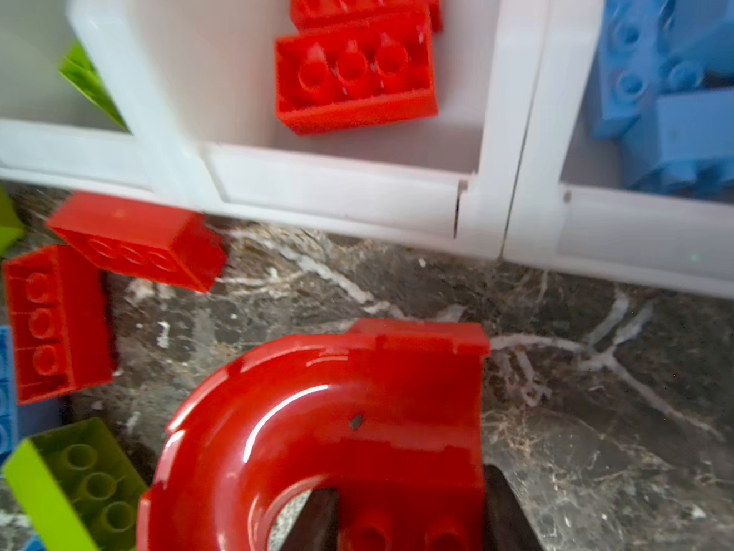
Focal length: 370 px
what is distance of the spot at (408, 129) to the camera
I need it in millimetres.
It's about 162 mm away.

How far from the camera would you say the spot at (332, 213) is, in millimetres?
It's 135 mm away.

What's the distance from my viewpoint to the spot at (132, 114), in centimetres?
Roughly 13.2 cm.

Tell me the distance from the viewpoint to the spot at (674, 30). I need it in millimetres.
110 mm, roughly.

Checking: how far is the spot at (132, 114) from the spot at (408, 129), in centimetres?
10.1 cm

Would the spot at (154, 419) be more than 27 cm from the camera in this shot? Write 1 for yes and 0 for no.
0

